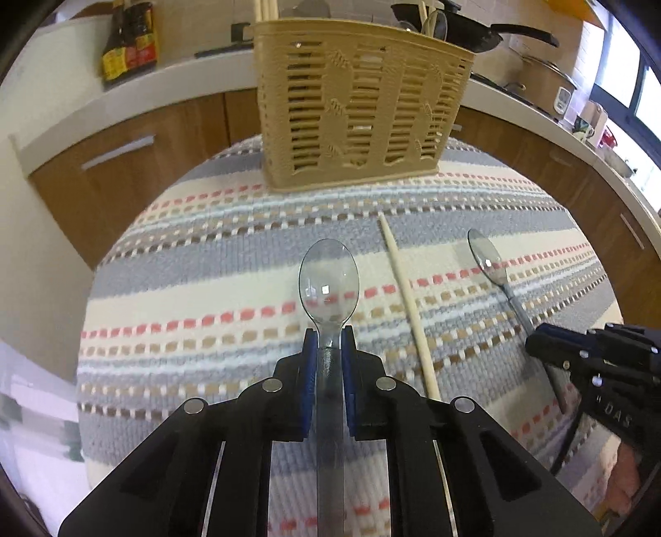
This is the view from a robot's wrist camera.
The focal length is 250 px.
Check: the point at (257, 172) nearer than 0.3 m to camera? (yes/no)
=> yes
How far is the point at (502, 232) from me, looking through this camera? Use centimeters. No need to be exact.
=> 21 cm
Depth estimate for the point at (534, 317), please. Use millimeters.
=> 155 mm
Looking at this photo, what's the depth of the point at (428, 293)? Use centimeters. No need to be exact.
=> 16 cm
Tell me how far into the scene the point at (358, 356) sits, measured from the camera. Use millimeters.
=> 96 mm
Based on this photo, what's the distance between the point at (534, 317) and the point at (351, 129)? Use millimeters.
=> 211 mm
